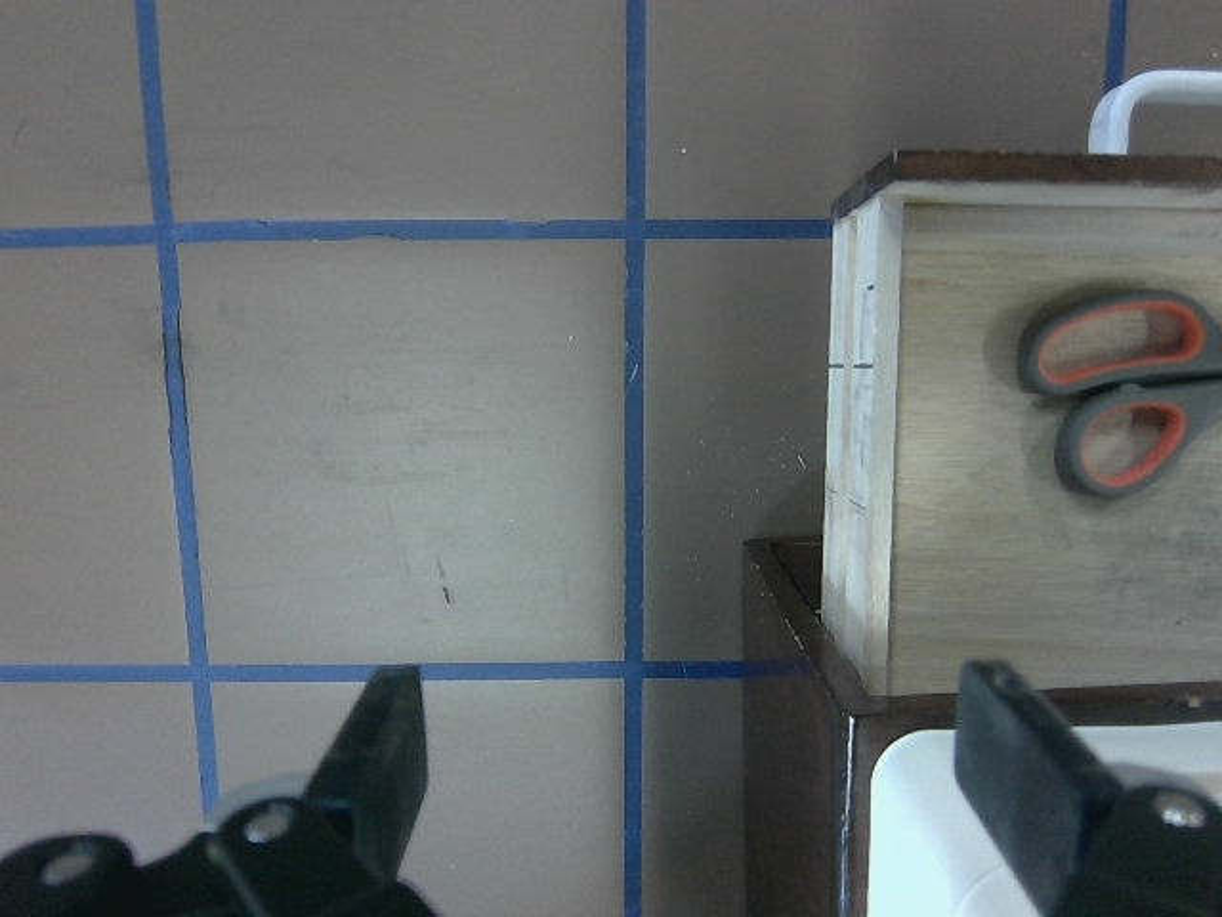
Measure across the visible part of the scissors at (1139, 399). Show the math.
Actual span ≈ 7.2 cm
Edges: (1098, 298), (1168, 469)
Span in the image = sqrt((1168 - 1098)^2 + (469 - 298)^2) = 185 px
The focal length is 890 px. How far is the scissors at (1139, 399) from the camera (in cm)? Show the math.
Depth = focal length * actual span / span in the image = 890 * 7.2 / 185 = 34.6 cm
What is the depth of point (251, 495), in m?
0.470
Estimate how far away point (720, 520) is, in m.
0.474
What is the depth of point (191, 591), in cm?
47.8
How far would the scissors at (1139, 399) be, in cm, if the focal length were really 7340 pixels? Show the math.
Depth = focal length * actual span / span in the image = 7340 * 7.2 / 185 = 285.7 cm
